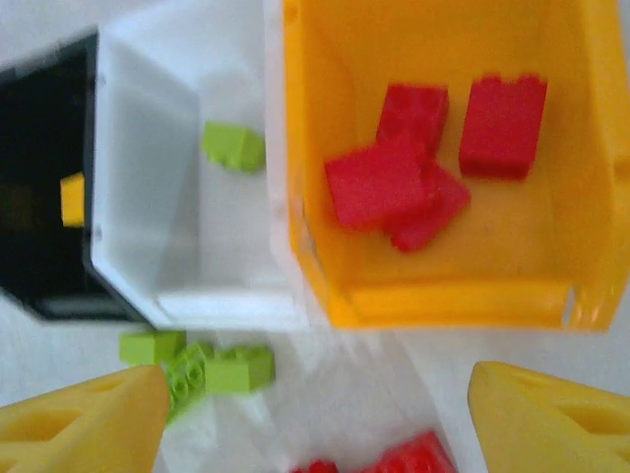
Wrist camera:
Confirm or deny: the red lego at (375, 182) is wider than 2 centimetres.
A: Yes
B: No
A
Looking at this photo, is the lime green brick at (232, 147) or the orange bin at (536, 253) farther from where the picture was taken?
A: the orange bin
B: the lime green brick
B
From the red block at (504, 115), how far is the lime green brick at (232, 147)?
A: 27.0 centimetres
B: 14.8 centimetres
B
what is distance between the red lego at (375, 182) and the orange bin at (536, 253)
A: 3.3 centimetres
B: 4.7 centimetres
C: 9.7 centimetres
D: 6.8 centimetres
C
